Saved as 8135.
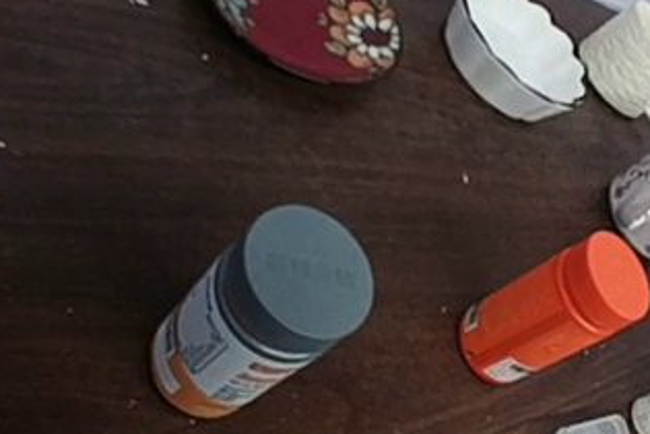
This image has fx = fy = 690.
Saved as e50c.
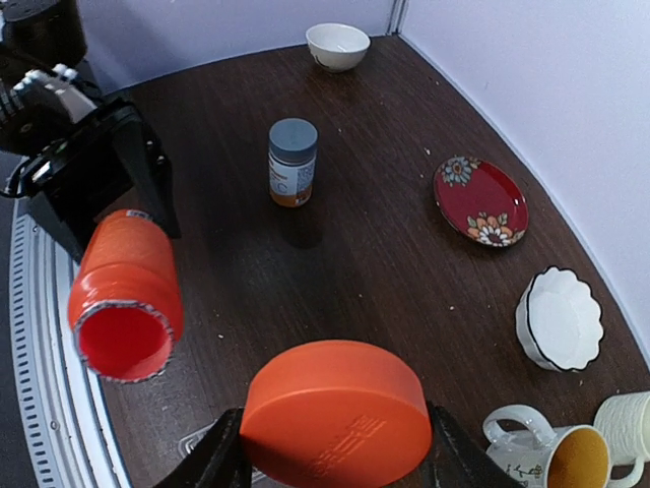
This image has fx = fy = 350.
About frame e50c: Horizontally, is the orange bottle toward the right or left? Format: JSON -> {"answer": "left"}
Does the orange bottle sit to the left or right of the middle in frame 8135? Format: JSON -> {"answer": "right"}
